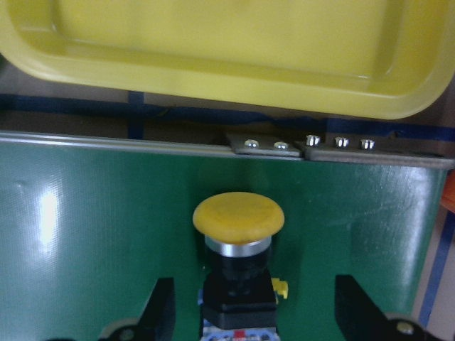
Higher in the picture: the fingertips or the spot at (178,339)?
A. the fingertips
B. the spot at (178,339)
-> A. the fingertips
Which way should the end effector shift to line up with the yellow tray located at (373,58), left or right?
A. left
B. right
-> B. right
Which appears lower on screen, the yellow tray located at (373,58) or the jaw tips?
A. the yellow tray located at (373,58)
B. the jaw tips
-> B. the jaw tips
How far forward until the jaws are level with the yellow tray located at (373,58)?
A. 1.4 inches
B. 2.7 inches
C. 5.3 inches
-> B. 2.7 inches
